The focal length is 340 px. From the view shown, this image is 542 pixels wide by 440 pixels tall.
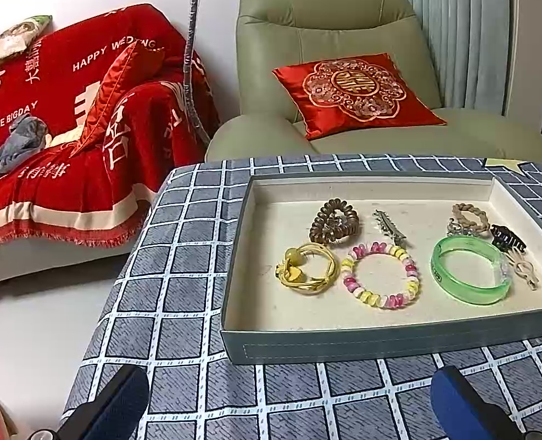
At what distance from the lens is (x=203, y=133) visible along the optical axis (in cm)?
87.4

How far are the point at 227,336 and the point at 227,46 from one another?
1595mm

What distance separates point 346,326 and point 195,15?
79.5 centimetres

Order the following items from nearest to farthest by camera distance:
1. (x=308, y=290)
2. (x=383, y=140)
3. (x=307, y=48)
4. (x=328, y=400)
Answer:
(x=328, y=400)
(x=308, y=290)
(x=383, y=140)
(x=307, y=48)

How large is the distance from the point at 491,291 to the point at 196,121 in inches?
32.02

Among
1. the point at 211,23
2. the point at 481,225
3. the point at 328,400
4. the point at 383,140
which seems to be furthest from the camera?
the point at 211,23

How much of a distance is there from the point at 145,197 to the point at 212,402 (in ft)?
2.57

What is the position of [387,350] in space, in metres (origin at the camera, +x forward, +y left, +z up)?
(0.190, -0.073, -0.080)

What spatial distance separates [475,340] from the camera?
187 mm

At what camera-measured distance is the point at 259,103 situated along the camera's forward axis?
1.15m

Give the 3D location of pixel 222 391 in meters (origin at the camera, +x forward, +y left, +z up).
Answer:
(0.189, 0.032, -0.105)

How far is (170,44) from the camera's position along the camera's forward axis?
1304 millimetres

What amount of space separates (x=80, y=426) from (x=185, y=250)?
249 mm

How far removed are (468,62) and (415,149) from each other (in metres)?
0.70

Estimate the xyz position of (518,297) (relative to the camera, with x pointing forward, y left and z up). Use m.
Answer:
(0.222, -0.205, -0.057)

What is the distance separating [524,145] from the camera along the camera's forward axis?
0.73 meters

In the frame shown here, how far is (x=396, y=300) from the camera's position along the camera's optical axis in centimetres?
22.8

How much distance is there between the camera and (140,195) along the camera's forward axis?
0.88 m

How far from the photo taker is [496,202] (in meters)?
0.34

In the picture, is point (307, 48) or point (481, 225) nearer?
point (481, 225)

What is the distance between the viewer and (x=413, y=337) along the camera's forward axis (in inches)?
7.19

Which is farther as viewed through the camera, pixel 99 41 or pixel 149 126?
pixel 99 41

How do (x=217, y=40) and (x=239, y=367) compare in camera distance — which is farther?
(x=217, y=40)
